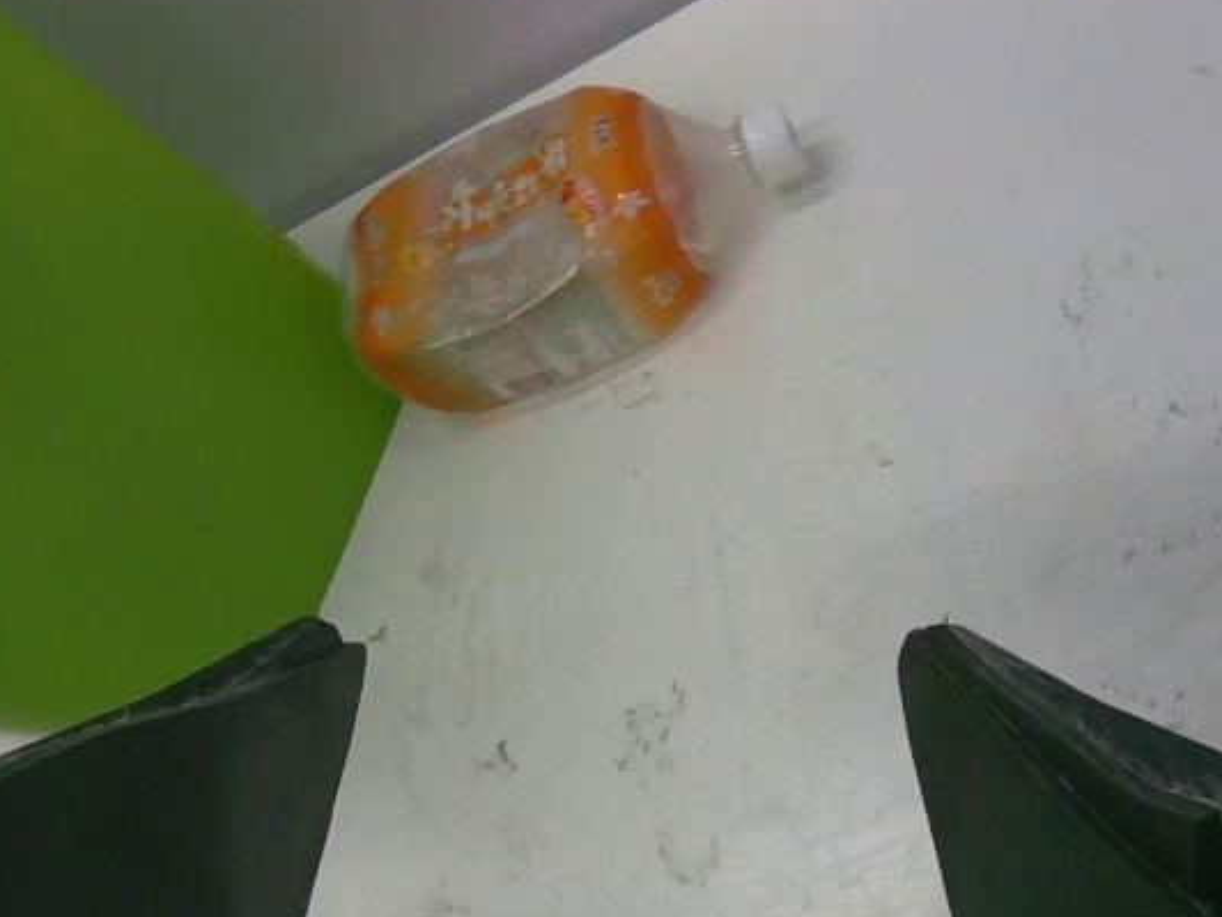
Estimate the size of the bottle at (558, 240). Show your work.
True span ≈ 19.7 cm
Edge pixels: (352, 336), (796, 131)
Span in the image = sqrt((796 - 352)^2 + (336 - 131)^2) = 489 px
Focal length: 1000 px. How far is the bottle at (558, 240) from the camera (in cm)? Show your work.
Distance = focal length * true span / span in the image = 1000 * 19.7 / 489 = 40.3 cm
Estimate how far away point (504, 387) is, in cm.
42.7
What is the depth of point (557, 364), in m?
0.414
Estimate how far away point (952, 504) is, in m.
0.332
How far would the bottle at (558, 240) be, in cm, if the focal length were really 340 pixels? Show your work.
Distance = focal length * true span / span in the image = 340 * 19.7 / 489 = 13.7 cm
